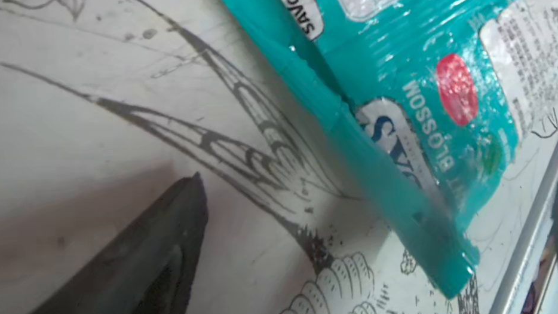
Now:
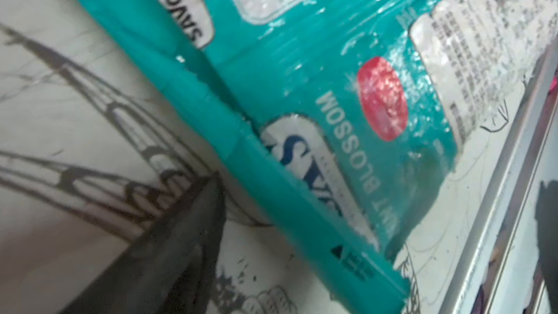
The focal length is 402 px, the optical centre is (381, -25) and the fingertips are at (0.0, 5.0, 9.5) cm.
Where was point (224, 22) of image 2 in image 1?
[332, 19]
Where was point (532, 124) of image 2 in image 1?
out of view
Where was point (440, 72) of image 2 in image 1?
[504, 70]
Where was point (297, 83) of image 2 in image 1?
[388, 72]
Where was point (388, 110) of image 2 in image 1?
[461, 99]
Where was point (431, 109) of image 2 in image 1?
[496, 102]
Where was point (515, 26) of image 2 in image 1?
out of view
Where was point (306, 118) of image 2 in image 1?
[393, 102]
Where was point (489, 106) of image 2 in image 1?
[546, 105]
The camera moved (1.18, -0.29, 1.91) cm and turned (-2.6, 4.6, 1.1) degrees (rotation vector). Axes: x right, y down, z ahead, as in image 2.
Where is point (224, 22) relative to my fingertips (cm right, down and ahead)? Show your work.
Same point in image 1: (332, 19)
Lens distortion: small
Corrected for the turn = (332, 19) rotated by (2.6, -4.6, -1.1) degrees = (300, 2)
Shift in x = 300 - 224 = 76 px
Pixels from centre = 300 - 381 = -81 px
Depth = (focal length * move right - pixels from centre * move ahead) / shift = (402 * 1.18 - (-81) * 1.91) / 76 = (474.36 - (-154.71)) / 76 = 629.07 / 76 = 8.3 cm
Right of the camera = (x - centre x) * depth / focal length = (224 - 381) * 8.3 / 402 = -3.2 cm
Down from the camera = (y - centre y) * depth / focal length = (22 - (-25)) * 8.3 / 402 = 1.0 cm
Offset = (right, down, depth) - fingertips = (-3.2, 1.0, 8.3) - (0.0, 5.0, 9.5) = (-3.2, -4.0, -1.2) cm
If I closed now, would that point be between the fingertips? no
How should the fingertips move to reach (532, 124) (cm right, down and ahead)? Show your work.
Same point in image 1: out of view, so can't triangulate
Depth: about 18.2 cm
Right of the camera: about 6.9 cm
Down from the camera: about 6.3 cm
Offset = (right, down, depth) - fingertips = (6.9, 6.3, 18.2) - (0.0, 5.0, 9.5) = (6.9, 1.3, 8.7) cm
If I closed now, would that point be between the fingertips? no
